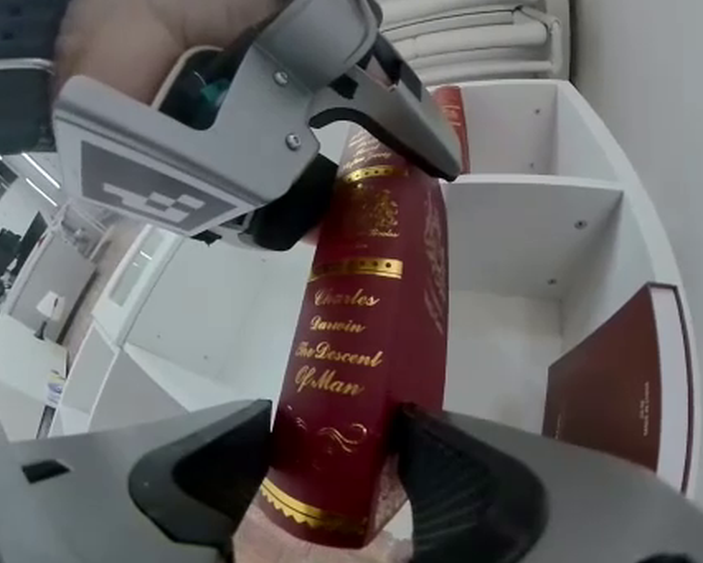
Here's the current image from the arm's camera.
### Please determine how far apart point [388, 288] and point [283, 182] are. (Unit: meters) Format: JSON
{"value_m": 0.056}

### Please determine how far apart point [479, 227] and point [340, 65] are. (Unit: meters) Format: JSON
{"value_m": 0.277}

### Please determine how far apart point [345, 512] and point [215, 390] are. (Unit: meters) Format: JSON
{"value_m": 0.393}

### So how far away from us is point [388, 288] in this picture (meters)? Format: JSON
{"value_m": 0.097}

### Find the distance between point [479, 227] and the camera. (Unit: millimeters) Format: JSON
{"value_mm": 303}

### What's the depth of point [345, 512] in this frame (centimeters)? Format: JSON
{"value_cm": 8.0}

